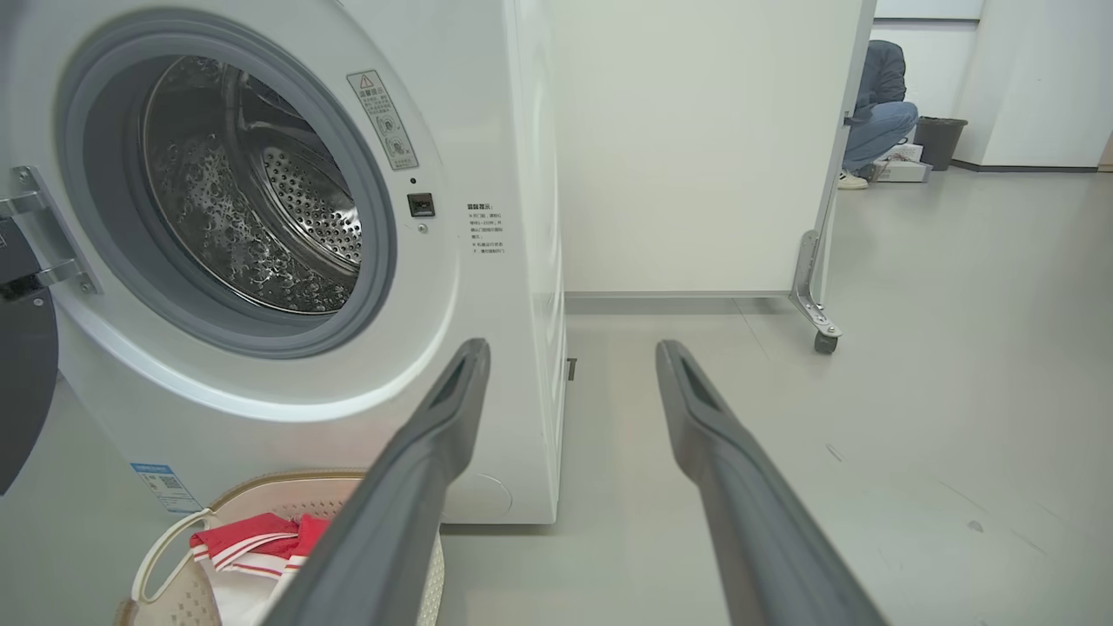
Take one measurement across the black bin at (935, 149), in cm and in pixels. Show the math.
True size ≈ 24.1 cm
Edge pixels: (932, 166), (943, 118)
Apparent size = √((943 - 932)² + (166 - 118)²) = 49 px
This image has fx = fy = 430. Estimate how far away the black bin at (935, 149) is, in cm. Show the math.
Depth = focal length · true size / apparent size = 430 · 24.1 / 49 = 211.5 cm
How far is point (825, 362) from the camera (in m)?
0.795
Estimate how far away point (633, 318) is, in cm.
98.6
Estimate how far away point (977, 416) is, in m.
0.647
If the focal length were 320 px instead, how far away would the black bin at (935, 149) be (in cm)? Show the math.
Depth = focal length · true size / apparent size = 320 · 24.1 / 49 = 157.4 cm
